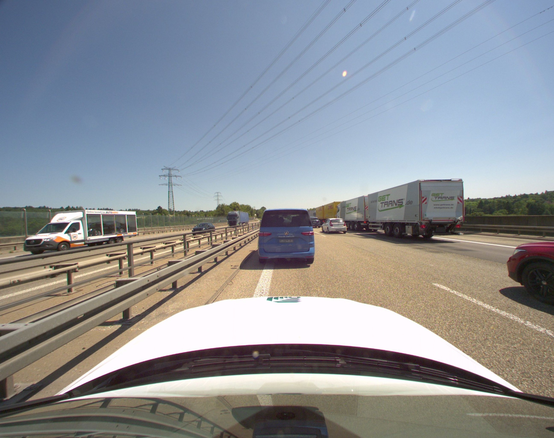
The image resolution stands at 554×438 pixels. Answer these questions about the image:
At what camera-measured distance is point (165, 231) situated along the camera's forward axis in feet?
136

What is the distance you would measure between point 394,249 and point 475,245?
4610 mm

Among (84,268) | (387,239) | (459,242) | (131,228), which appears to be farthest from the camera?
(131,228)

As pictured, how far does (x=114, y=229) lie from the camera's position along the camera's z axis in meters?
18.7

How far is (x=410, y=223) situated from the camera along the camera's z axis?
13856 mm

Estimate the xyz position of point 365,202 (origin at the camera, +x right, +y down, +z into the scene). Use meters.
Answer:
(8.30, -1.44, 20.40)

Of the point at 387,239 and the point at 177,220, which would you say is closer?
the point at 387,239

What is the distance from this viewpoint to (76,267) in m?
4.38

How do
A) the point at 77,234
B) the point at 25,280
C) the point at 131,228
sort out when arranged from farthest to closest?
the point at 131,228 → the point at 77,234 → the point at 25,280

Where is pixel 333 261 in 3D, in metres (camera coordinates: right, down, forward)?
(1.83, 1.48, 7.17)

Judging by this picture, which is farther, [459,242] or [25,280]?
[459,242]

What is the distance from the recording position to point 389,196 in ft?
51.1

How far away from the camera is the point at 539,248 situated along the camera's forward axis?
12.0 ft

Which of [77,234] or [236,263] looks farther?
[77,234]

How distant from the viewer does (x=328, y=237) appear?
15.7 m

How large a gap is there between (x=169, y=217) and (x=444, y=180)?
45.3 m

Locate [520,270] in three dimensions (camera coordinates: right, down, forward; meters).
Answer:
(4.61, 0.99, 3.99)

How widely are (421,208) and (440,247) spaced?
10.2 ft

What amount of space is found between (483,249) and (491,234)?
8720 millimetres

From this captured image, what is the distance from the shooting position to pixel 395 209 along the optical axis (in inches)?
582

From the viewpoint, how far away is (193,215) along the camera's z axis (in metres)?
55.2

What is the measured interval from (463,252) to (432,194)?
493 cm

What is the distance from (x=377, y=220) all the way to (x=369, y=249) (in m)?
9.04
